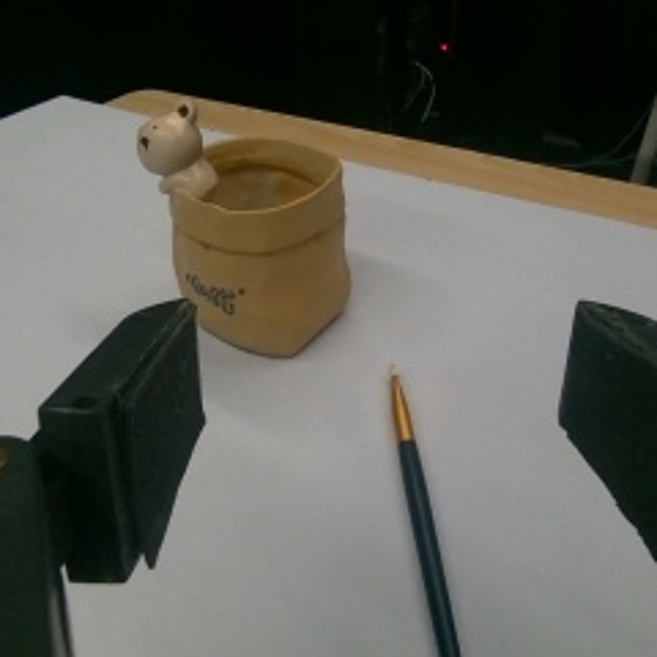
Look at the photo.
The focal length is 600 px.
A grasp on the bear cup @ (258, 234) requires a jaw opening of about 7.6 cm.
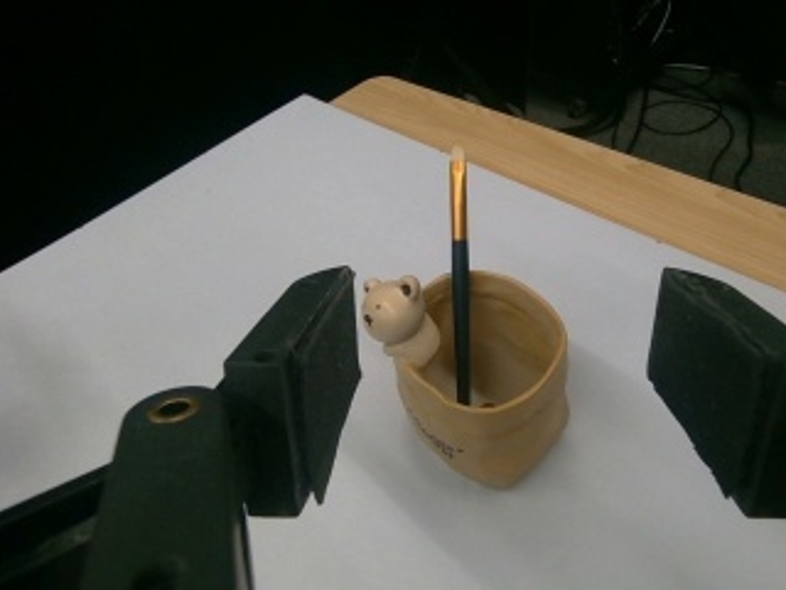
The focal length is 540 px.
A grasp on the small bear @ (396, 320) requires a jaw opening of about 2.4 cm.
